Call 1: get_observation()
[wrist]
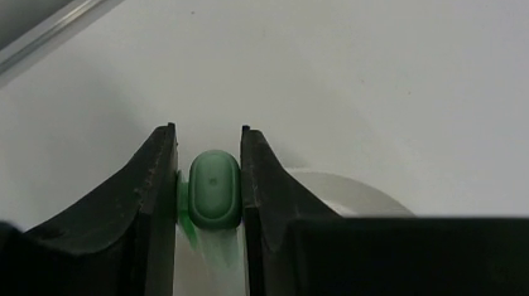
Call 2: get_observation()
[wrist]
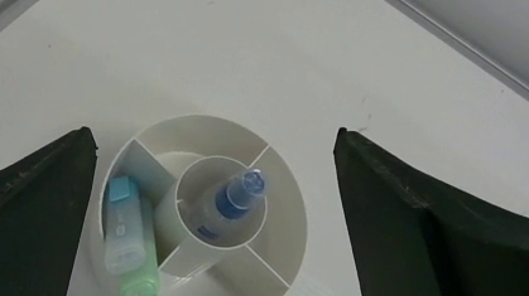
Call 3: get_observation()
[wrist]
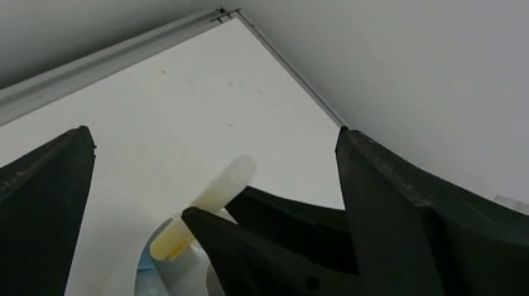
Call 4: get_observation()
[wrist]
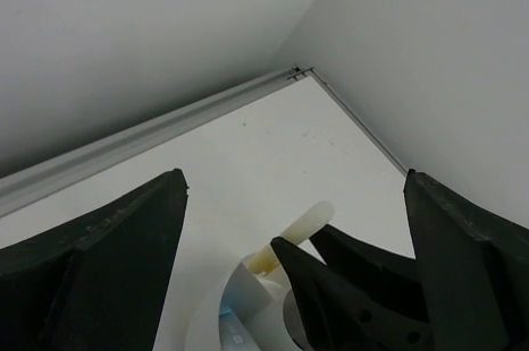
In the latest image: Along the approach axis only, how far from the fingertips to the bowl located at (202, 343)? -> It's 0.010 m.
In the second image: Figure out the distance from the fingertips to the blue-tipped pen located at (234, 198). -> 0.156 m, roughly.
